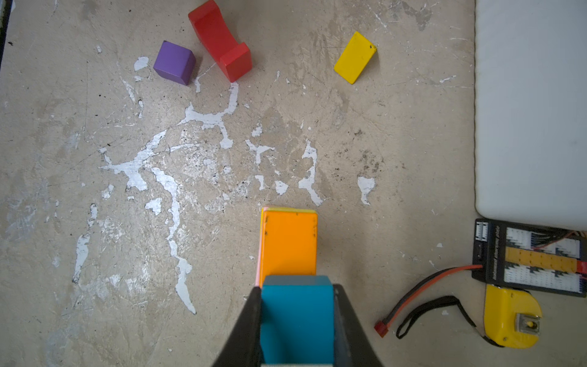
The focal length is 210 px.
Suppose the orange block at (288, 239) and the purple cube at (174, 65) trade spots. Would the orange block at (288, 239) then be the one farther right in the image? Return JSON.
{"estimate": "no"}
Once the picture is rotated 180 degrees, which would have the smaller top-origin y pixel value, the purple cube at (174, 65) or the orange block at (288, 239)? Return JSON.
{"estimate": "the orange block"}
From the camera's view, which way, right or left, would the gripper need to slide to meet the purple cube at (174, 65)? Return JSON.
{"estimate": "left"}
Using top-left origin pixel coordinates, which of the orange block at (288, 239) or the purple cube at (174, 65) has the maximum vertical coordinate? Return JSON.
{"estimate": "the orange block"}
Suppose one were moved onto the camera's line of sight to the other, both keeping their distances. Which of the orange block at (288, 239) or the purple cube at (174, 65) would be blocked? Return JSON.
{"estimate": "the purple cube"}
